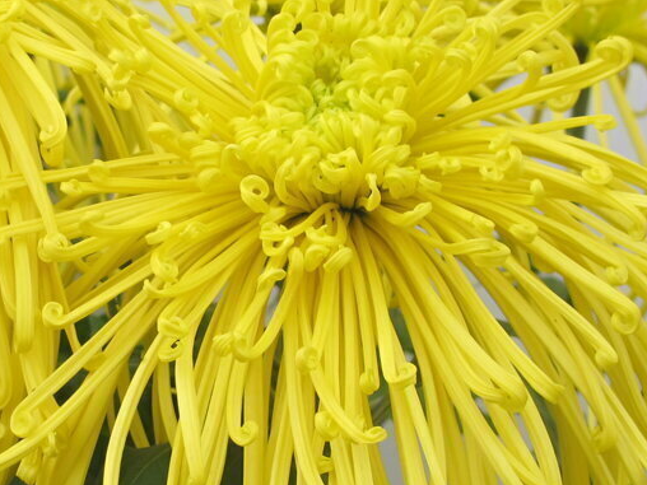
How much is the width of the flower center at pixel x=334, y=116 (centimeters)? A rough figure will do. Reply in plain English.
The real width of the flower center at pixel x=334, y=116 is roughly 5 centimeters.

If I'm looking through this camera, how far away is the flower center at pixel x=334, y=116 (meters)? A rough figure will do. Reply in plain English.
The camera is separated from the flower center at pixel x=334, y=116 by 0.51 meters.

